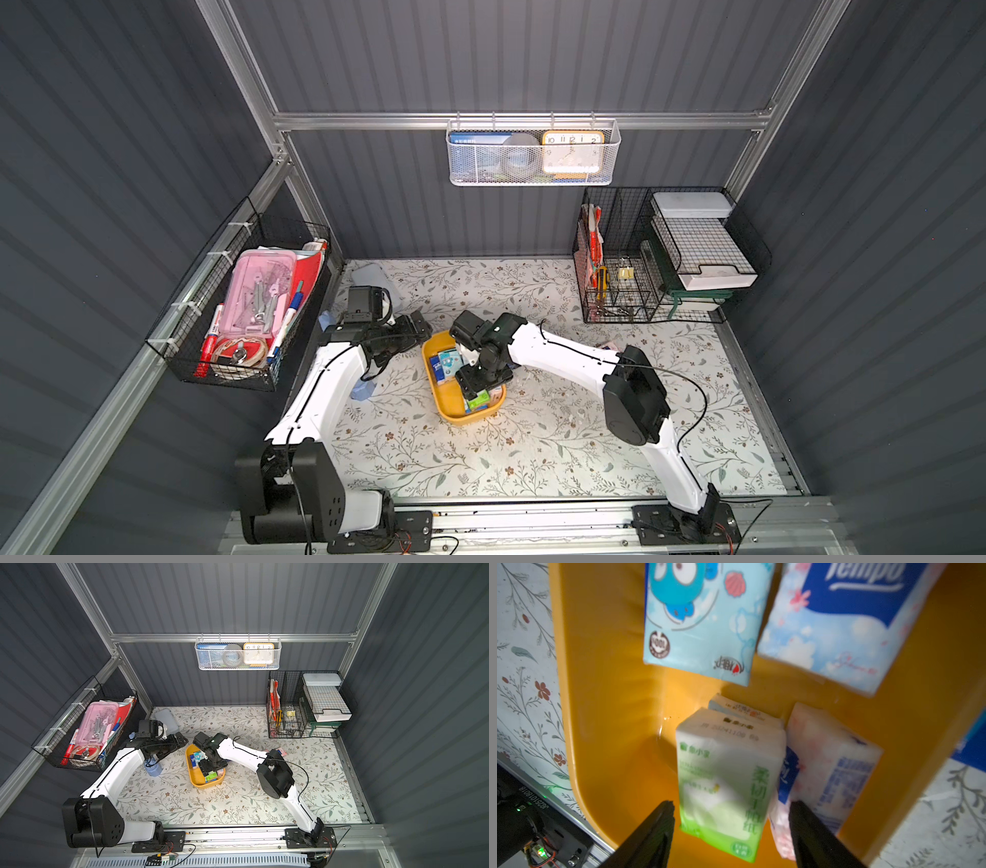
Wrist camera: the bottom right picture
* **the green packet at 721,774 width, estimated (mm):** 52
